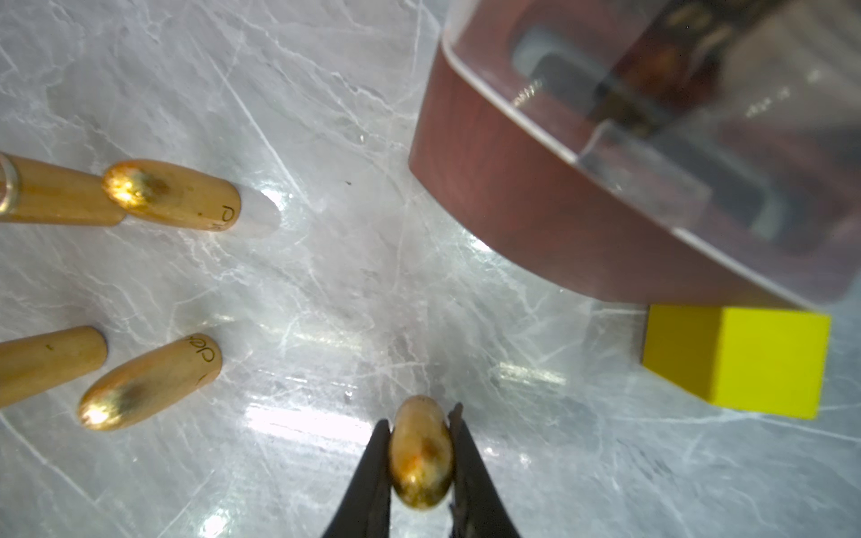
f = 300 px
Q: Would the gold bullet-shaped cap at (148, 383) go between two walls 0.03 metres apart?
A: yep
Q: What's the range from the camera to the gold bullet-shaped cap at (148, 383)? Round it.
A: 0.09 metres
